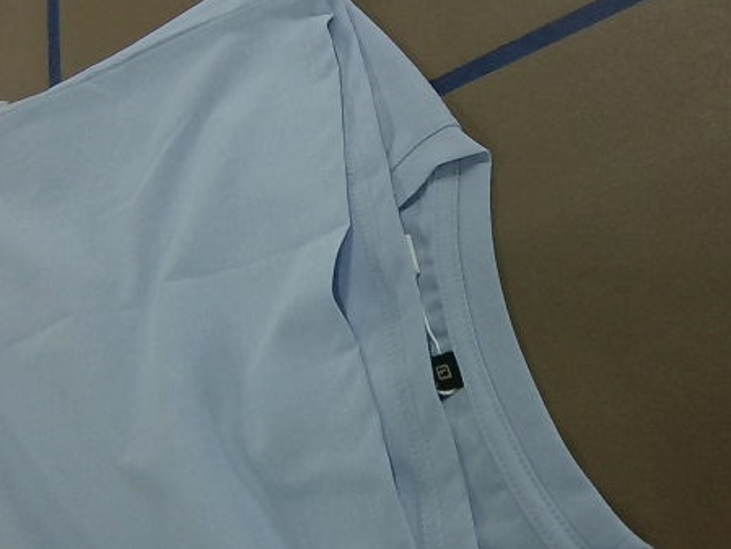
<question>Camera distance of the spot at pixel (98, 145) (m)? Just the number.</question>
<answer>0.432</answer>
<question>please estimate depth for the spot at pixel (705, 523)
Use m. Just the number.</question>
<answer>0.241</answer>
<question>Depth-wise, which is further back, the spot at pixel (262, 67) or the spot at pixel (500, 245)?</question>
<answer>spot at pixel (262, 67)</answer>
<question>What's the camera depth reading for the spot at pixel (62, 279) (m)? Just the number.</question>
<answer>0.413</answer>
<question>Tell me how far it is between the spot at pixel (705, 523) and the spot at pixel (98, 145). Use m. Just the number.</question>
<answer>0.357</answer>
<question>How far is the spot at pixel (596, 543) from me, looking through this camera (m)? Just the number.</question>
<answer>0.253</answer>
